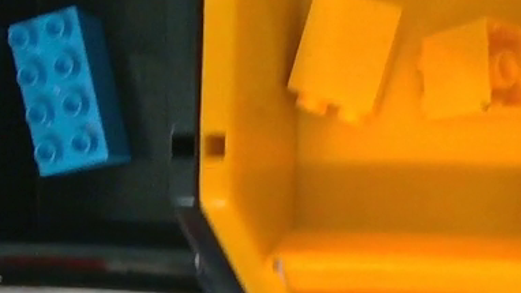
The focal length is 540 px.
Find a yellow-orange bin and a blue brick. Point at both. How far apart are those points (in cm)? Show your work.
Yellow-orange bin: pixel (503, 210), depth ≈ 21.3 cm
Blue brick: pixel (59, 47), depth ≈ 21.3 cm
Gap in the image plane ≈ 19.0 cm
Depth gap = 21.3 − 21.3 = 0.0 cm
Distance = √(gap in the image plane² + depth gap²) = √(19.0² + 0.0²) = 19.0 cm
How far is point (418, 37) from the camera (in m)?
0.215
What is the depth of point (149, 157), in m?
0.235
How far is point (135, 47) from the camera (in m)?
0.232
